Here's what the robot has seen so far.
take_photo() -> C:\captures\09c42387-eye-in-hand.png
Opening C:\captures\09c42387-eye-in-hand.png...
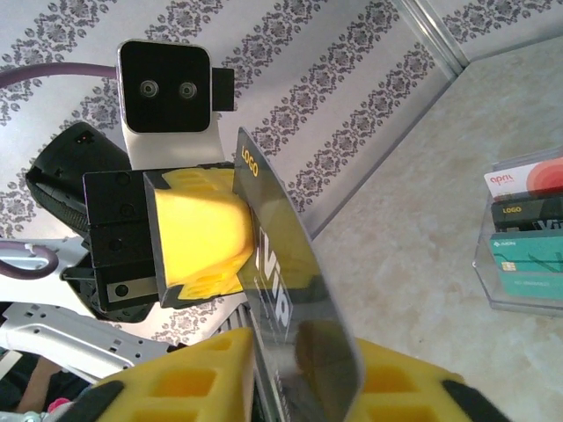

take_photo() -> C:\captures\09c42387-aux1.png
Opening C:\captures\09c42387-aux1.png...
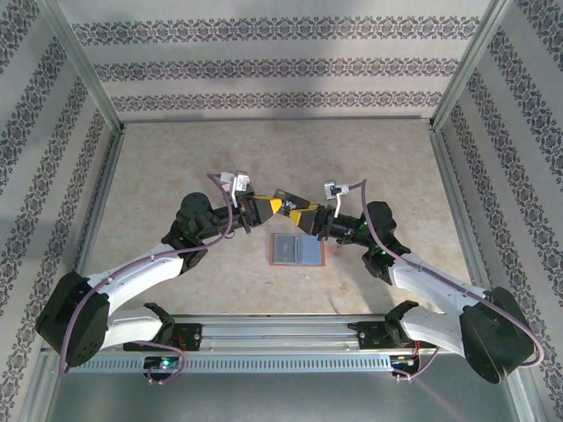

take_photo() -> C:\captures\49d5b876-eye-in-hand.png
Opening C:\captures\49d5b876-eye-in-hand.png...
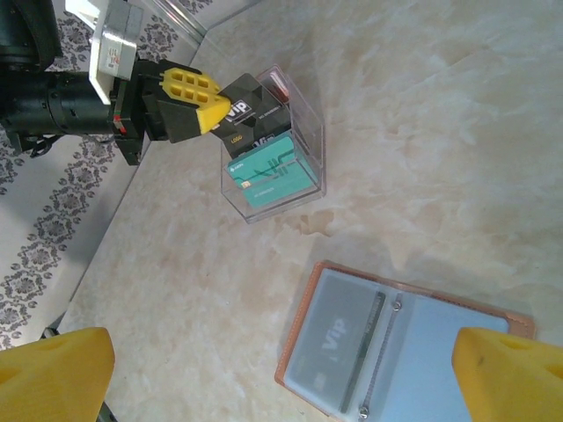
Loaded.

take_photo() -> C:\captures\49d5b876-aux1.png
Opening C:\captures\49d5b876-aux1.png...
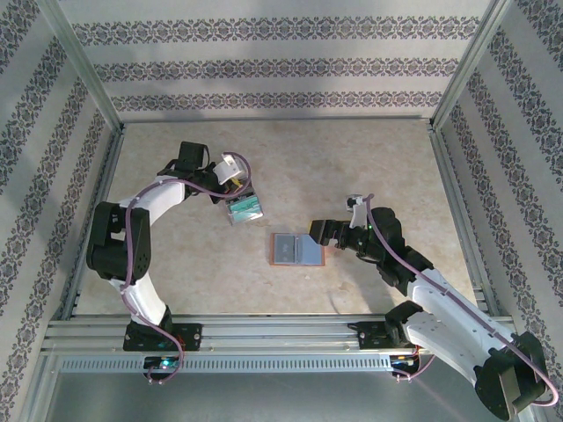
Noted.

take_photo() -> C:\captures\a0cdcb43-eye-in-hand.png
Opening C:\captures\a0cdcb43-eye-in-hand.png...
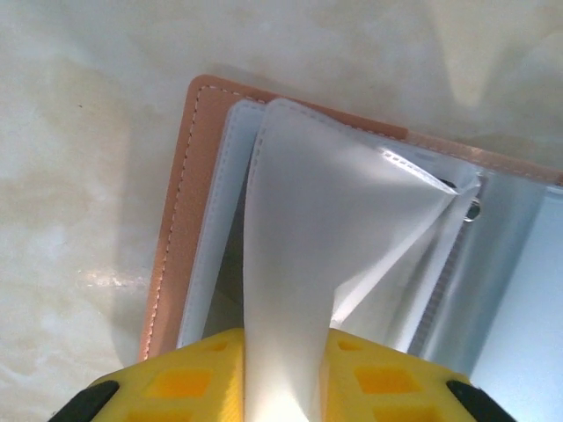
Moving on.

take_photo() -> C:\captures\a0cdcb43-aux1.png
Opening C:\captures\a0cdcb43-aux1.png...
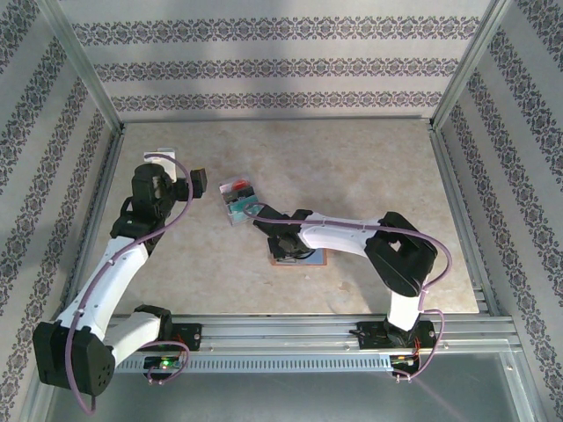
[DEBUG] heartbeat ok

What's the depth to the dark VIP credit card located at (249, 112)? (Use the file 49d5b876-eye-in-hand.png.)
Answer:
It's about 34.7 cm away.
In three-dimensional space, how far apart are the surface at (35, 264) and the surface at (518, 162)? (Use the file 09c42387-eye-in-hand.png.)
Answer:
Looks like 45.0 cm.
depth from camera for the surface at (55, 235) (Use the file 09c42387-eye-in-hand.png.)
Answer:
Roughly 66.2 cm.
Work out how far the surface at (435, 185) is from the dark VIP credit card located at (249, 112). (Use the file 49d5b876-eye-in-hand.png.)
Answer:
approx 18.9 cm
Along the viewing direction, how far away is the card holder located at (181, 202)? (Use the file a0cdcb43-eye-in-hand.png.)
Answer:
I'd say 9.7 cm.
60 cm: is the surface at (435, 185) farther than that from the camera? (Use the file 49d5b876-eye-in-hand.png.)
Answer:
nope
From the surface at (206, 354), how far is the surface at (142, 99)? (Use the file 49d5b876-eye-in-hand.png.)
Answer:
Roughly 25.3 cm.
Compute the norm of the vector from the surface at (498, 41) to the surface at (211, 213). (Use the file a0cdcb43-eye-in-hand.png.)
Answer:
Best guess: 8.8 cm.
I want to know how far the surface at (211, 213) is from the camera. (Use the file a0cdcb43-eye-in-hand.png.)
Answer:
Somewhere near 9.3 cm.
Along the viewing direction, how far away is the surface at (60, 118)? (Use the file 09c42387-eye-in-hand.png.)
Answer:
Approximately 62.8 cm.
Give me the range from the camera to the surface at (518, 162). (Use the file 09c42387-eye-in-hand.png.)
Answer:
Roughly 31.5 cm.
